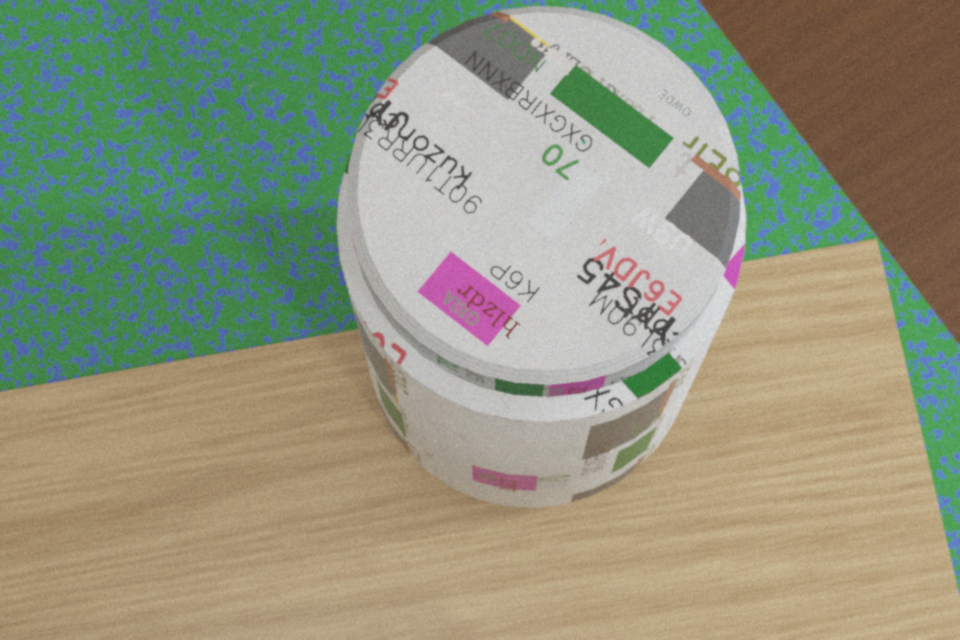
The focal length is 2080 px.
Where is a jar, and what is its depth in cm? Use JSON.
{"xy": [539, 250], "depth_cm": 35.1}
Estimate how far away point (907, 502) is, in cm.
47.2
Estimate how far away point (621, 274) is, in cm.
35.0
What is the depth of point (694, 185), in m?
0.35
